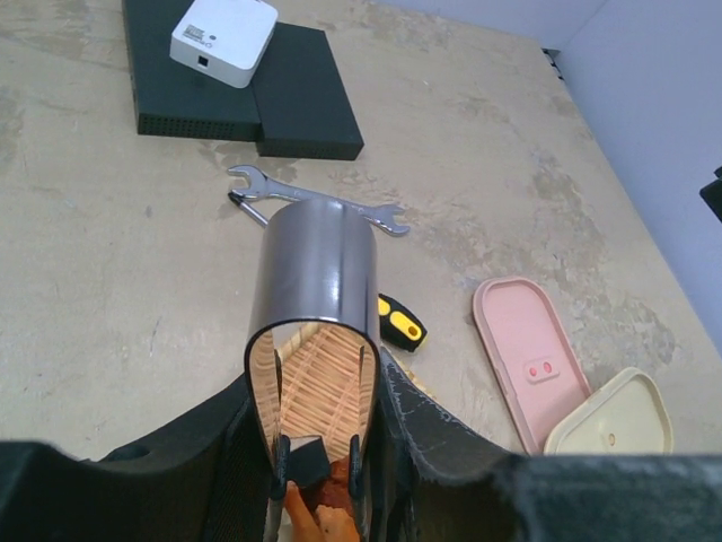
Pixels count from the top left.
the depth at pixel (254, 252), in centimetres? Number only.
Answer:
38.8
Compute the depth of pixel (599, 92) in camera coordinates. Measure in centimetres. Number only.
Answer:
78.2
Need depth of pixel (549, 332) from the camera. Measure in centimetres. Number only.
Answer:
47.9
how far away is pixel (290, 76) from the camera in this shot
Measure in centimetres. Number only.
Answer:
46.7
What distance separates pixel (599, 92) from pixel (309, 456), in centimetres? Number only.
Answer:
75.9
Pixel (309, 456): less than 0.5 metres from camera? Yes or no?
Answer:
Yes
